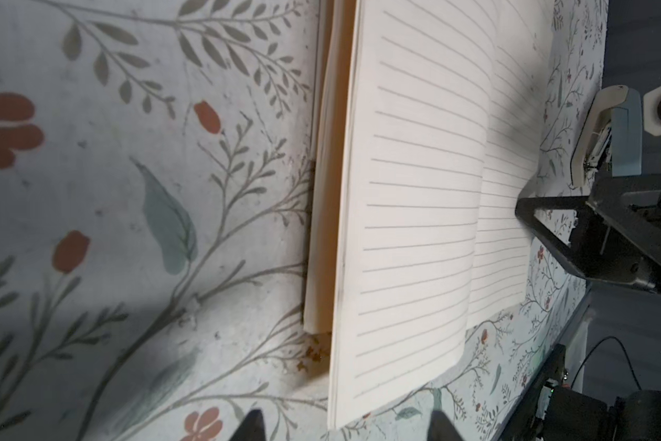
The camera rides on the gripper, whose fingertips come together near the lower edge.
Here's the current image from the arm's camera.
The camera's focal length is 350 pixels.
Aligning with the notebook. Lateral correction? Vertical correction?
Right: 0.037 m, up: 0.089 m
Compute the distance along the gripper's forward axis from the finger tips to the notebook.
0.100 m
